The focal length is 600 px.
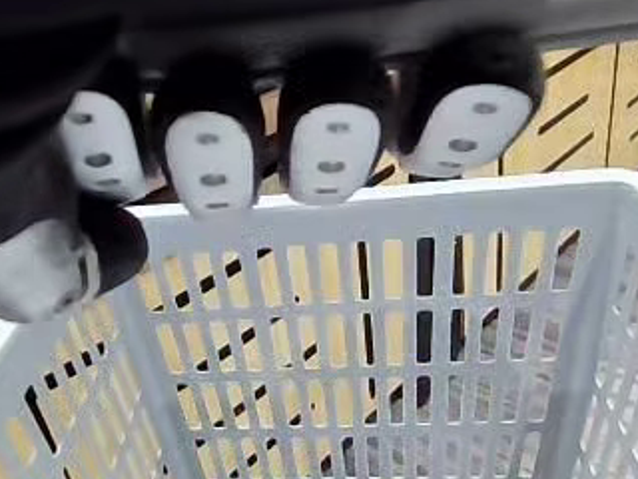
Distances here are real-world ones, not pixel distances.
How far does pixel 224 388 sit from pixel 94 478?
0.10 m

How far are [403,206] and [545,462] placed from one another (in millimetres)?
173

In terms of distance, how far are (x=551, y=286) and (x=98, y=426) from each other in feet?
0.73

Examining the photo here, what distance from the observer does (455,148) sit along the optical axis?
0.317ft

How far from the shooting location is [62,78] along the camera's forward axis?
5.9 cm

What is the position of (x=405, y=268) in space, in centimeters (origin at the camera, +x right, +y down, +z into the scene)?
(4.1, 1.4, 30.5)

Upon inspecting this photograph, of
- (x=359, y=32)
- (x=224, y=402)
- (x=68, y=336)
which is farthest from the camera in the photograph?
(x=224, y=402)

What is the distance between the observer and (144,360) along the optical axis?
317 mm

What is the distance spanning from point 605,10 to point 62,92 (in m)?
0.07

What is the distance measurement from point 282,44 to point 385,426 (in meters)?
0.31

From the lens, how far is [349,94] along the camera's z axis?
8.3 centimetres

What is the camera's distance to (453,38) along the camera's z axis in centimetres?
8.3

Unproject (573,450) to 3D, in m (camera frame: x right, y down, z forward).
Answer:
(0.130, 0.109, 0.343)

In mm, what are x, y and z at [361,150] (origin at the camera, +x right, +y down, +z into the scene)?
(6, -13, 91)

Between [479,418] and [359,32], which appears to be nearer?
[359,32]

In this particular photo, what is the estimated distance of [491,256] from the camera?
0.30 m

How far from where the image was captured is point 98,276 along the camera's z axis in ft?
0.33

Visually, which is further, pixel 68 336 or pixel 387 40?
pixel 68 336

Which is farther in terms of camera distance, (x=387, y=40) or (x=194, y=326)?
(x=194, y=326)

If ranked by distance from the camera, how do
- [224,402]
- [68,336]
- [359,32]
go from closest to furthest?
[359,32] < [68,336] < [224,402]

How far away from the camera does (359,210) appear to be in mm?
285

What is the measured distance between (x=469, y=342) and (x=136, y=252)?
0.25 m

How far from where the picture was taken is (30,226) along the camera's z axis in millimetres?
80
